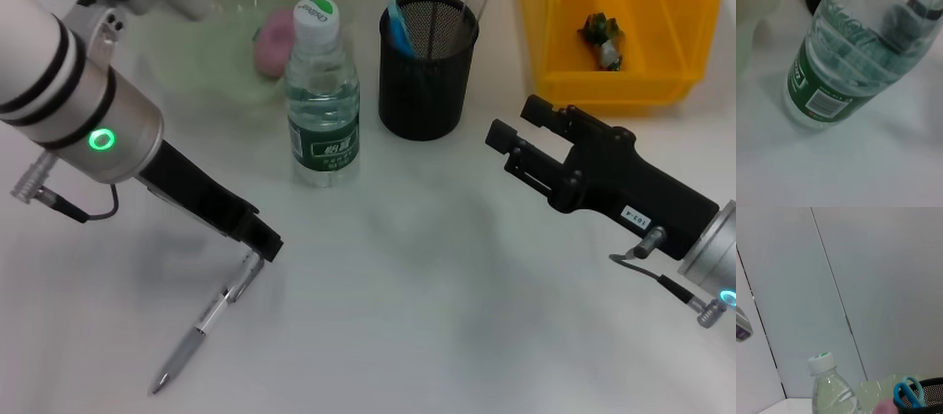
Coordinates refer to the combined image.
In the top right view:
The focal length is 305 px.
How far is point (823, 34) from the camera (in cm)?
15.8
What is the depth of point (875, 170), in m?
0.253
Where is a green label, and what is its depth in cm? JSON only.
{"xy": [805, 93], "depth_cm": 20.4}
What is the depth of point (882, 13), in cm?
12.6
